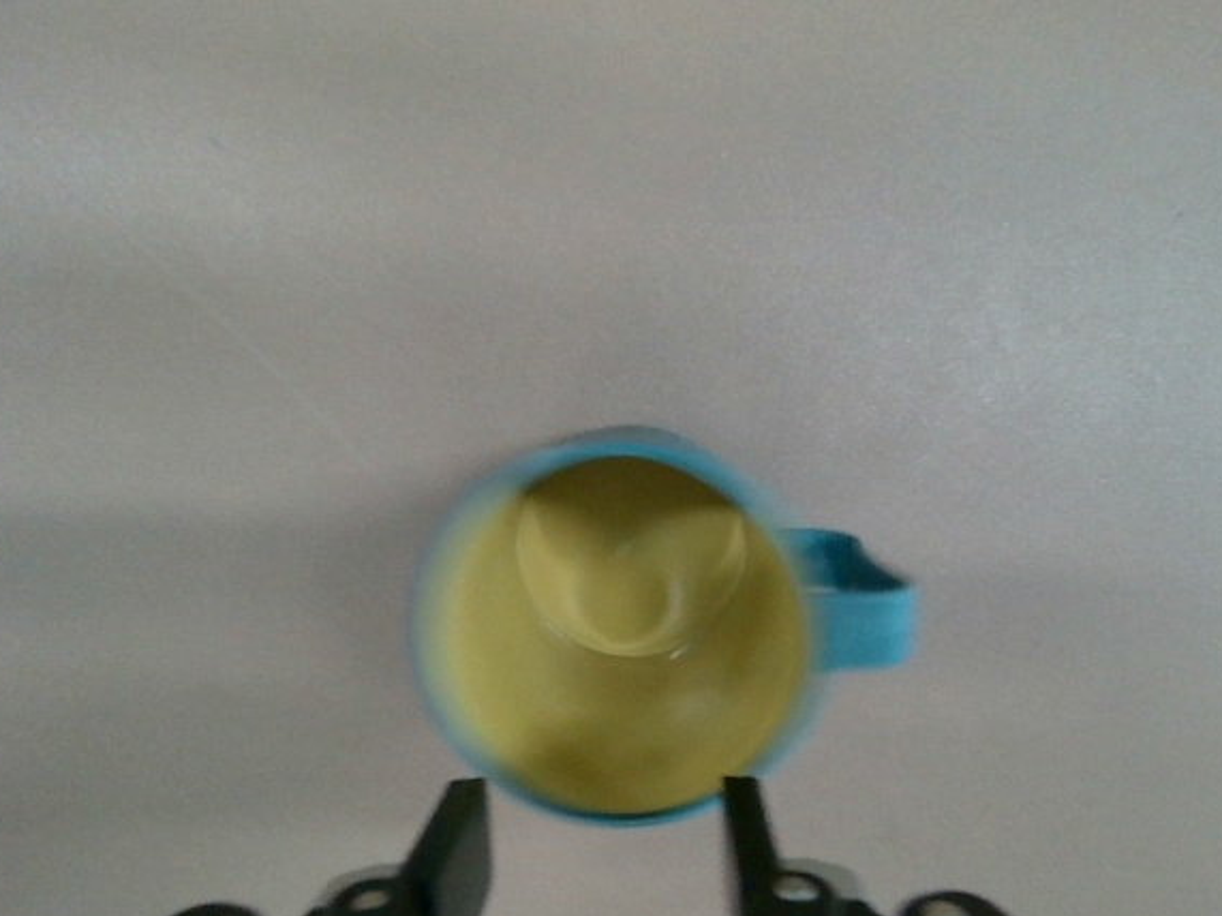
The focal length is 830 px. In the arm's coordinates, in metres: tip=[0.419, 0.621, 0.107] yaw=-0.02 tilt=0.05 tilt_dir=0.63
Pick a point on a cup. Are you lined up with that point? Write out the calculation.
Cup: pixel (625, 632)
Spot straight below the gripper: (607, 717)
Offset right in the picture: about 0.006 m
Offset up in the picture: about 0.018 m
Picture right, in the arm's axes = (cos(yaw), sin(yaw)) = (cos(-0.02), sin(-0.02)) = (1.000, -0.020)
Picture up, in the arm's axes = (-sin(yaw), cos(yaw)) = (0.020, 1.000)
Move = offset right * picture right + offset up * picture up = 0.006 * (1.000, -0.020) + 0.018 * (0.020, 1.000) = (0.006, 0.018) m
Goal = tip + move = (0.419, 0.621) + (0.006, 0.018) = (0.425, 0.639) m
Distance to move = sqrt(0.006^2 + 0.018^2) = 0.019 m
Lined up (within 0.02 m)? 0.019 < 0.02, so yes
